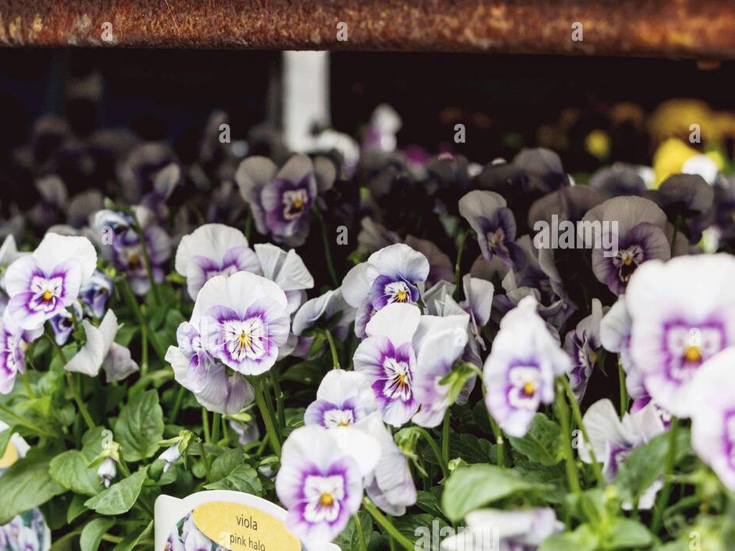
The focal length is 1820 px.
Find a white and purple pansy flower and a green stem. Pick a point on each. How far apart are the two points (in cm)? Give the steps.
White and purple pansy flower: pixel (521, 369), depth ≈ 52.5 cm
Green stem: pixel (566, 438), depth ≈ 55.5 cm
Gap across the image ≈ 2.8 cm
Depth gap = 55.5 - 52.5 = 3.0 cm
Total distance = √(gap across the image² + depth gap²) = √(2.8² + 3.0²) = 4.1 cm
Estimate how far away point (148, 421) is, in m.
0.688
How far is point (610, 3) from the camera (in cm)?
48.1
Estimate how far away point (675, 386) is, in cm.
50.5
